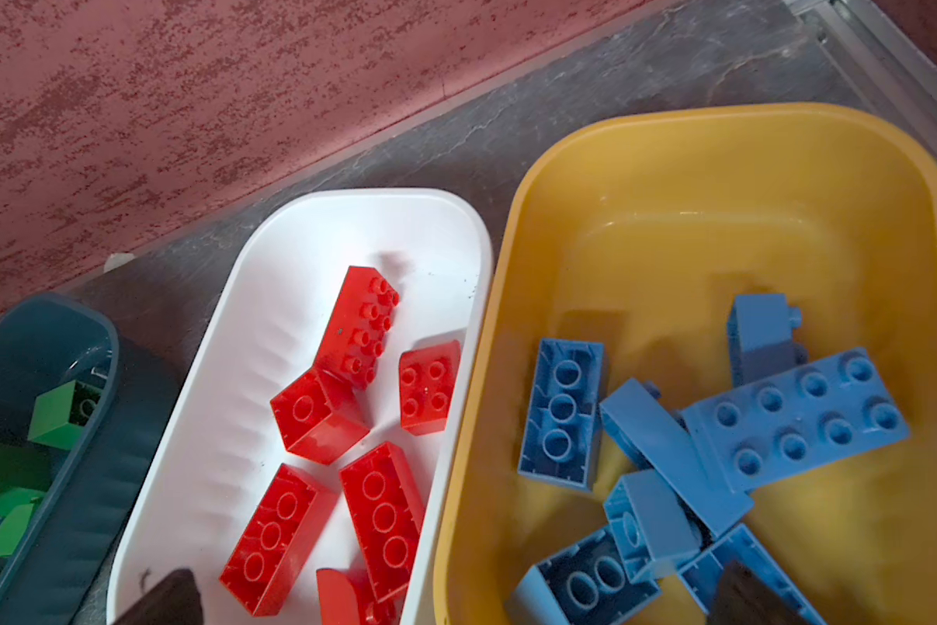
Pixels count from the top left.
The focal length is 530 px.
In image coordinates, the mustard container at (921, 238) lies on the following side of the gripper: right.
The mustard container at (921, 238), compared to the white container at (195, 417), appears on the right side in the image.
In distance from the camera, the white container at (195, 417) compared with the mustard container at (921, 238) is farther.
